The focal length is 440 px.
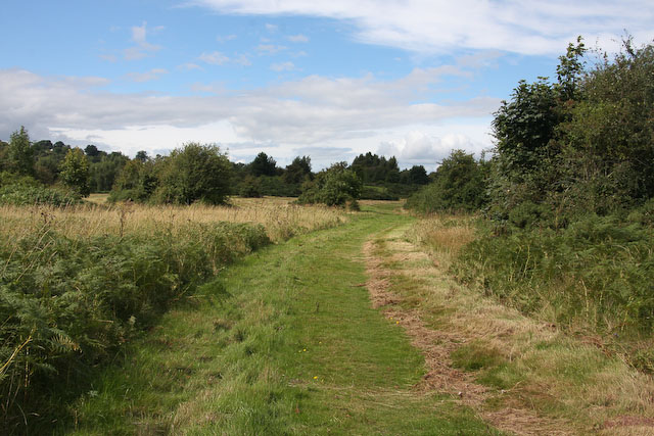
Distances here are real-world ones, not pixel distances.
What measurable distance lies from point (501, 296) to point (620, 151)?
227 inches

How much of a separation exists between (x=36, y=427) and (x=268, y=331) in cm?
364

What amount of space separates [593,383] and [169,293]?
7.30 meters

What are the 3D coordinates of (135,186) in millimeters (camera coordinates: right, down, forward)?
(-19813, -3276, 45531)

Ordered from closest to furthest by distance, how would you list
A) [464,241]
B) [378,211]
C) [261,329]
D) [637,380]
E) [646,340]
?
[637,380]
[646,340]
[261,329]
[464,241]
[378,211]

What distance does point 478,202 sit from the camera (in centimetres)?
3011

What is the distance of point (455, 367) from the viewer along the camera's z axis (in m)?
6.35

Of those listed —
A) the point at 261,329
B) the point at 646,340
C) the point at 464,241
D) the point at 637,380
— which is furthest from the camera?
the point at 464,241

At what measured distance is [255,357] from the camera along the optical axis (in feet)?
20.1

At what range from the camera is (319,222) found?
26.7 metres

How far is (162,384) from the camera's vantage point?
520 centimetres

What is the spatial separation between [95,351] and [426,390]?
4213 millimetres

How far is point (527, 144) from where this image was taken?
1459 cm

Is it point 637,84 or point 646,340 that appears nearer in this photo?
point 646,340

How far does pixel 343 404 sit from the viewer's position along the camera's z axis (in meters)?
4.96

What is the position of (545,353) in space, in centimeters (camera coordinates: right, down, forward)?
(293, 183, 592)

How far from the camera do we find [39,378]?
4.59m

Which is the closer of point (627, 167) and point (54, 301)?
point (54, 301)

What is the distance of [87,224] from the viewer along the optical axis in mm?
10531

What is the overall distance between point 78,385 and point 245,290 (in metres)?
5.37

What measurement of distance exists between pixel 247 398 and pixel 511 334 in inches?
170

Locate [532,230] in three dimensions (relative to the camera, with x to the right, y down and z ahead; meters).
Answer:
(5.44, 0.32, 11.62)
